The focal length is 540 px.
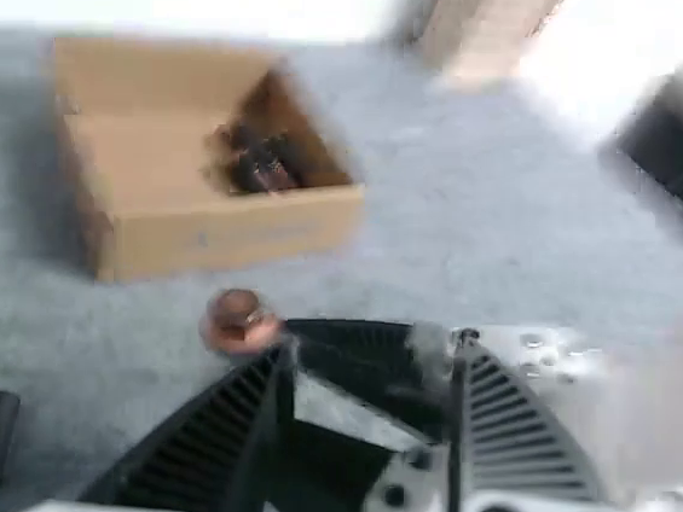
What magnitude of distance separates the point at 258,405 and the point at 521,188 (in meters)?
0.450

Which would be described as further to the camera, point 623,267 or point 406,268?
point 623,267

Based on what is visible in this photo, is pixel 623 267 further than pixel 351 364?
Yes

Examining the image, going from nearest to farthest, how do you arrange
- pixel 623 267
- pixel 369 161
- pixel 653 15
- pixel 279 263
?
pixel 279 263 → pixel 369 161 → pixel 623 267 → pixel 653 15

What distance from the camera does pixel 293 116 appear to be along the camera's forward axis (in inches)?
14.40

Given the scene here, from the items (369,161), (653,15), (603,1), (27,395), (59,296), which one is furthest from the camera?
(653,15)

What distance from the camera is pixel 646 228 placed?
54.4 cm

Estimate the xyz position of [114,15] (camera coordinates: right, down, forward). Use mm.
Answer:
(-184, -195, 443)

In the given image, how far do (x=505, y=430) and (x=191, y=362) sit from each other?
0.660 feet

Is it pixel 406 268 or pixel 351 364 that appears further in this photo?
pixel 406 268

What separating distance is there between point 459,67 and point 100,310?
0.501 m

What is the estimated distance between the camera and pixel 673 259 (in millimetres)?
523

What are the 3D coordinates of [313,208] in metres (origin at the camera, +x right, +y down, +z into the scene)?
(-0.017, -0.029, 0.326)

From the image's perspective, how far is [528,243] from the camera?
0.451 meters

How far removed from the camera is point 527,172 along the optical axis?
0.533 meters

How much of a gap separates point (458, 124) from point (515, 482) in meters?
0.502

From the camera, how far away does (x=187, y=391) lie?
0.836 feet

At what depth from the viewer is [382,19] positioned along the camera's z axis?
0.615 metres

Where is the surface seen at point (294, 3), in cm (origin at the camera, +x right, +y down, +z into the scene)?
(-4.6, -24.4, 53.3)

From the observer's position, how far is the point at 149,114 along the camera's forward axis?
380 mm

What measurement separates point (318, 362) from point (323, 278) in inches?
7.02

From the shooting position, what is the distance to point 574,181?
1.824 ft

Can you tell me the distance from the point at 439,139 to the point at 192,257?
0.295 metres
